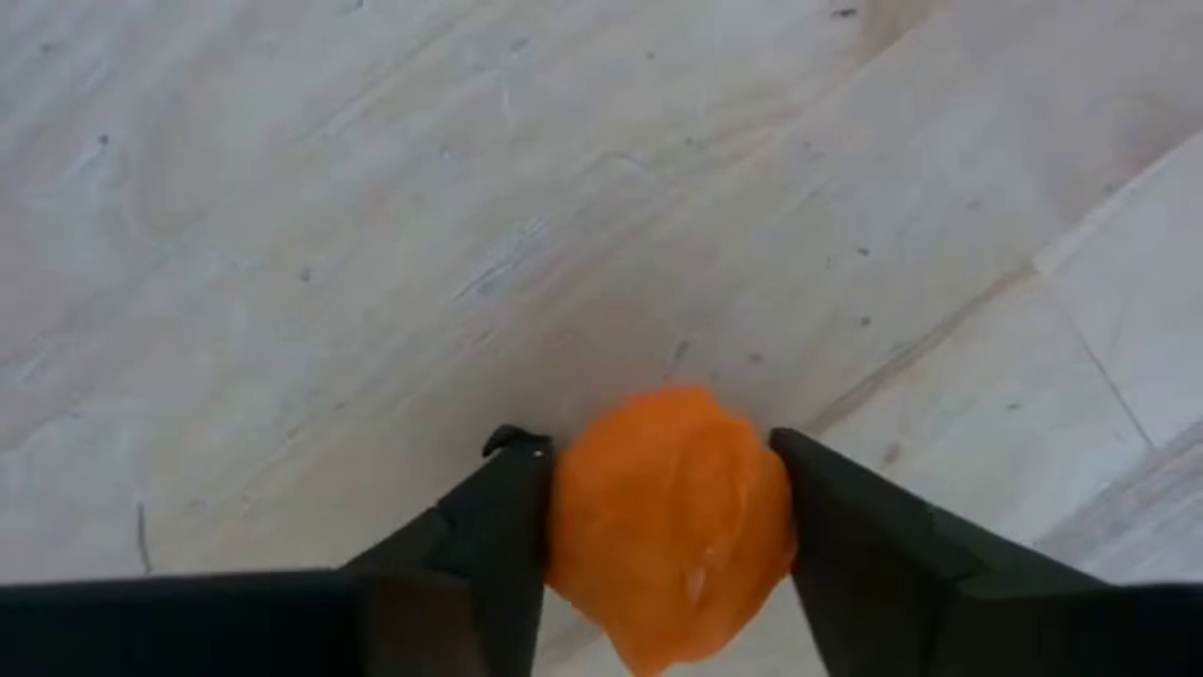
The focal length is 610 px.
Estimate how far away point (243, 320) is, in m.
0.103
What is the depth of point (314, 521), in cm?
10.8
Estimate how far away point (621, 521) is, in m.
0.082
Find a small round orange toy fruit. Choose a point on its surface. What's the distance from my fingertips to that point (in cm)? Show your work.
Where the fingertips would meet: at (662, 451), depth: about 11.0 cm
Small round orange toy fruit: at (670, 519), depth: about 8.1 cm
Ahead = object depth - fingertip depth = 8.1 - 11.0 = -2.9 cm
Right of the fingertips: about -0.2 cm
Down from the fingertips: about 0.4 cm
Total distance = sqrt(ahead^2 + right^2 + down^2) = sqrt((-2.9)^2 + (-0.2)^2 + 0.4^2) = 2.9 cm
